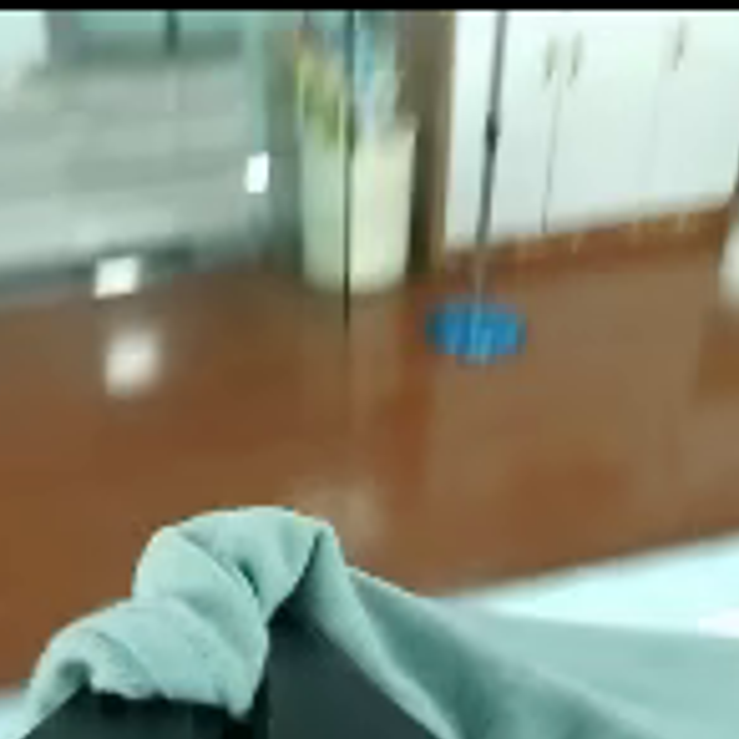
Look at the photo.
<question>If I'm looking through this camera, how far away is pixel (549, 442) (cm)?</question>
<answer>Looks like 176.8 cm.</answer>
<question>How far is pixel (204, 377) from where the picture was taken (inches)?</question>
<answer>It's about 72.6 in away.</answer>
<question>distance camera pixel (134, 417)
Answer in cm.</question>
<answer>Somewhere near 172.0 cm.</answer>
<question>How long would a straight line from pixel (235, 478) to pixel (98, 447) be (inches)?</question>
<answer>They're about 7.7 in apart.</answer>
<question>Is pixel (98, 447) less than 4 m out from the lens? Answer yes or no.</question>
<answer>yes</answer>
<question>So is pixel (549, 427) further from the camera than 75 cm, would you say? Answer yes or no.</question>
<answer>yes</answer>
